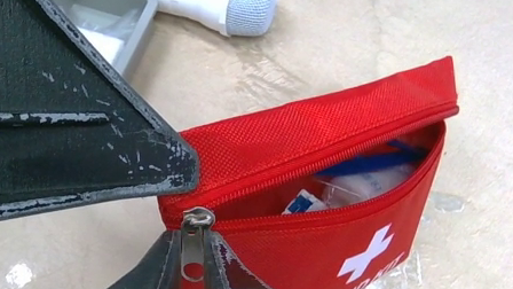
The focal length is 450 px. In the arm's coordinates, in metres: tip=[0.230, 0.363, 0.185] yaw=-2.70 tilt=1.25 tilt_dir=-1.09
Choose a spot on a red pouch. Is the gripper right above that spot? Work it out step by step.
Red pouch: pixel (316, 257)
Where the gripper would land: (190, 241)
Offset right in the picture ≈ 0.046 m
Offset up in the picture ≈ 0.001 m
Picture right, in the arm's axes = (cos(yaw), sin(yaw)) = (cos(-2.70), sin(-2.70)) = (-0.904, -0.427)
Picture up, in the arm's axes = (-sin(yaw), cos(yaw)) = (0.427, -0.904)
Move = offset right × picture right + offset up × picture up = 0.046 × (-0.904, -0.427) + 0.001 × (0.427, -0.904) = (-0.041, -0.021) m
New position = tip + move = (0.230, 0.363) + (-0.041, -0.021) = (0.189, 0.342) m
Distance to move = √((-0.041)² + (-0.021)²) = 0.046 m
Lined up (within 0.02 m)? 0.046 ≥ 0.02, so no
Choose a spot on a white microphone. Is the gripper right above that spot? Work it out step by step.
White microphone: pixel (233, 1)
Where the gripper would land: (190, 241)
Offset right in the picture ≈ 0.017 m
Offset up in the picture ≈ 0.205 m
Picture right, in the arm's axes = (cos(yaw), sin(yaw)) = (cos(-2.70), sin(-2.70)) = (-0.904, -0.427)
Picture up, in the arm's axes = (-sin(yaw), cos(yaw)) = (0.427, -0.904)
Move = offset right × picture right + offset up × picture up = 0.017 × (-0.904, -0.427) + 0.205 × (0.427, -0.904) = (0.072, -0.193) m
New position = tip + move = (0.230, 0.363) + (0.072, -0.193) = (0.302, 0.170) m
Distance to move = √(0.072² + (-0.193)²) = 0.206 m
Lined up (within 0.02 m)? 0.206 ≥ 0.02, so no
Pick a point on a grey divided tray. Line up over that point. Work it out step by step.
Grey divided tray: pixel (112, 14)
Where the gripper would land: (190, 241)
Offset right in the picture ≈ -0.081 m
Offset up in the picture ≈ 0.227 m
Picture right, in the arm's axes = (cos(yaw), sin(yaw)) = (cos(-2.70), sin(-2.70)) = (-0.904, -0.427)
Picture up, in the arm's axes = (-sin(yaw), cos(yaw)) = (0.427, -0.904)
Move = offset right × picture right + offset up × picture up = -0.081 × (-0.904, -0.427) + 0.227 × (0.427, -0.904) = (0.170, -0.171) m
New position = tip + move = (0.230, 0.363) + (0.170, -0.171) = (0.400, 0.192) m
Distance to move = √(0.170² + (-0.171)²) = 0.241 m
Lined up before moving (within 0.02 m)? 0.241 ≥ 0.02, so no
